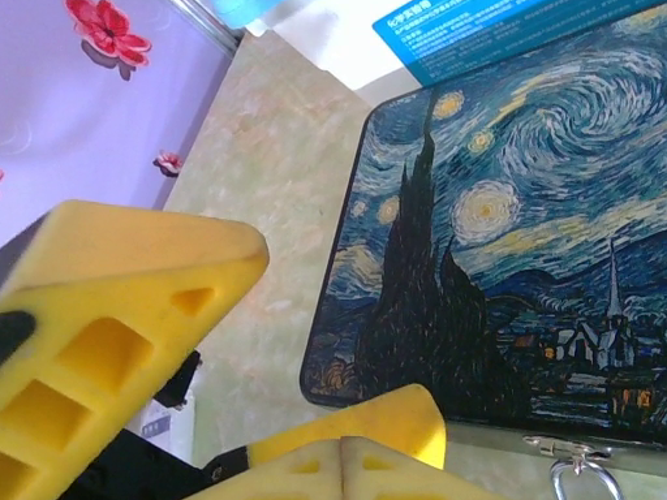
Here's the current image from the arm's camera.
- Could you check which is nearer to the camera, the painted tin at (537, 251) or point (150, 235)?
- Point (150, 235)
